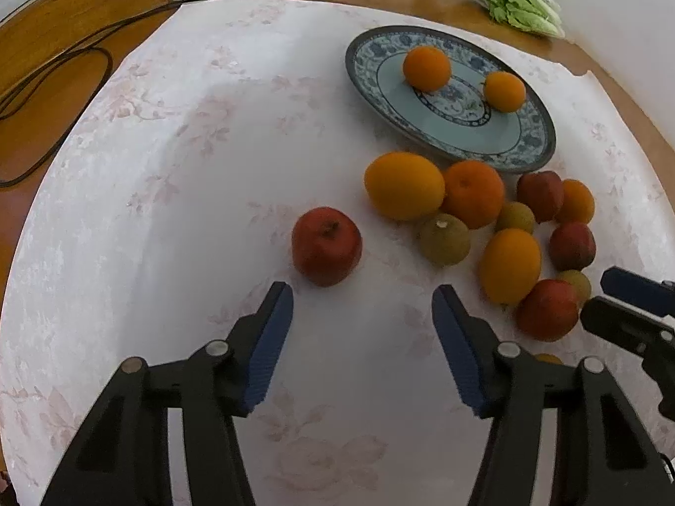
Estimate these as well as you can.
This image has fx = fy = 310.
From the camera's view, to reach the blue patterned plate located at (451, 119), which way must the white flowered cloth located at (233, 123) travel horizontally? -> right
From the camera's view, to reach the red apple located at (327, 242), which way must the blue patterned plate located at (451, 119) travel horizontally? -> left
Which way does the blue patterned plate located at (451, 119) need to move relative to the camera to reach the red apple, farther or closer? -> closer
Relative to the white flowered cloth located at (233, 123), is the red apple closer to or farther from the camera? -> closer
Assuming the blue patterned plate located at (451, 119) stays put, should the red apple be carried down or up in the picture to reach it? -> up
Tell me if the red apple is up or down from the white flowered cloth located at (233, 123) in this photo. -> down
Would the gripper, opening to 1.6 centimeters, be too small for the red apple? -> yes
